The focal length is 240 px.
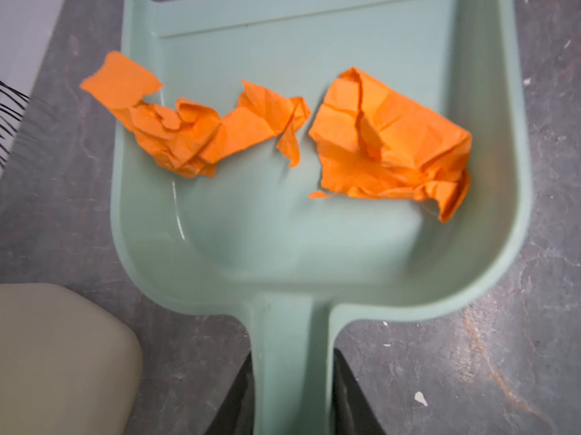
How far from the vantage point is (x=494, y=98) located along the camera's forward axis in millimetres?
81

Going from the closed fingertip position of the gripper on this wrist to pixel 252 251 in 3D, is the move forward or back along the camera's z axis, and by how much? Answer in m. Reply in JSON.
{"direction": "forward", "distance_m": 0.022}

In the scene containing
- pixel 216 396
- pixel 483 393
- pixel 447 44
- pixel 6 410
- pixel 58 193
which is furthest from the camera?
pixel 58 193

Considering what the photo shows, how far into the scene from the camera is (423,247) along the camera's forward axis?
9.9 centimetres

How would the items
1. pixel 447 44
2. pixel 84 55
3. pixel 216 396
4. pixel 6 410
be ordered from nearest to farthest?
pixel 447 44 → pixel 6 410 → pixel 216 396 → pixel 84 55

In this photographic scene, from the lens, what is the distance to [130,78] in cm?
10.5

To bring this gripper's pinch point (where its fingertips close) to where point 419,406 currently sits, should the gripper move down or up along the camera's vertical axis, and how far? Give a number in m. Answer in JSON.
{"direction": "down", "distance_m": 0.086}

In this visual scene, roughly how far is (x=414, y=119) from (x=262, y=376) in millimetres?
101

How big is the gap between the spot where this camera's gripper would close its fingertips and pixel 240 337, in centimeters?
15.5

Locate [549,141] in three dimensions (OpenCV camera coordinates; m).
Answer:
(0.205, -0.056, 0.189)

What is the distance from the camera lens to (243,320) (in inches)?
3.06

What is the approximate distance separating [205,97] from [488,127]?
116 millimetres

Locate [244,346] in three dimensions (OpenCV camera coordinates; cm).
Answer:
(-4.3, 11.4, 22.8)

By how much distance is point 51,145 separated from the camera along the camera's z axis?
0.335 meters

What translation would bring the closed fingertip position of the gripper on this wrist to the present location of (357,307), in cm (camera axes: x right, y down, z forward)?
(1.9, -2.7, -2.0)

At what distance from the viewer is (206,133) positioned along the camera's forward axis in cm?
11.2

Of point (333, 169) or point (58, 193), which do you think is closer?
point (333, 169)

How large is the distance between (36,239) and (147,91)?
0.344 metres

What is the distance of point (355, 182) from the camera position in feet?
0.342

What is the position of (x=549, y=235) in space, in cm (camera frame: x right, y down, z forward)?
(19.6, 1.3, 18.0)

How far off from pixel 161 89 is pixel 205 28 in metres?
0.034

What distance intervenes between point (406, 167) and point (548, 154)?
188 millimetres

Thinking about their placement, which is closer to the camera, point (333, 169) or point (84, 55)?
point (333, 169)

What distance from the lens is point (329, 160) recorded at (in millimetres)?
107

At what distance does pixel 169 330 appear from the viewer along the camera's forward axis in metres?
0.250

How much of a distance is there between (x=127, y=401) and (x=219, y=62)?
29.7cm

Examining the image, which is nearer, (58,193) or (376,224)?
(376,224)
